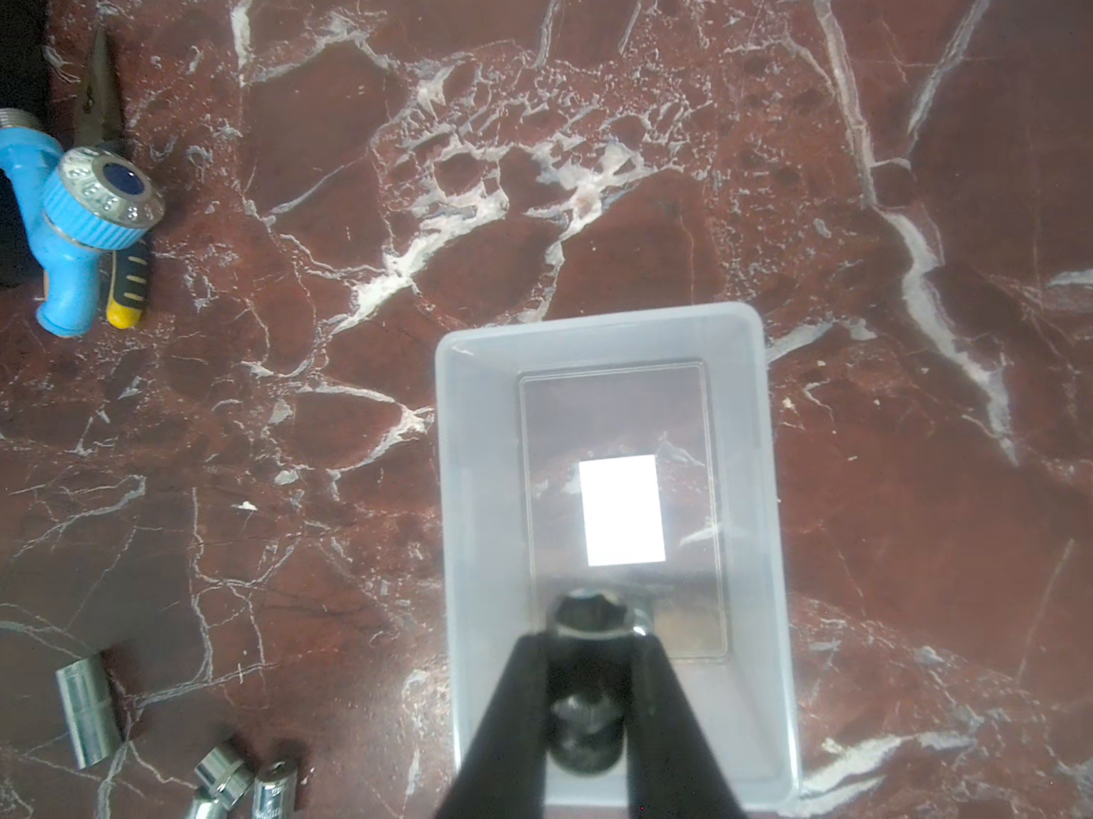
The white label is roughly 0.04 m across.
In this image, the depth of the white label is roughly 0.23 m.
